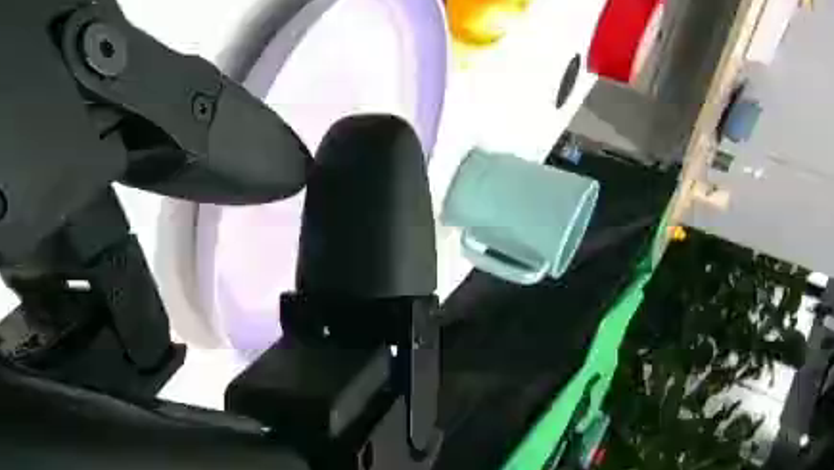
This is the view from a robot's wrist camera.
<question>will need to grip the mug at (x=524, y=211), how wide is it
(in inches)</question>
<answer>4.3 inches</answer>
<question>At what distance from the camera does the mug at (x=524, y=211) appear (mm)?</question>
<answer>547 millimetres</answer>
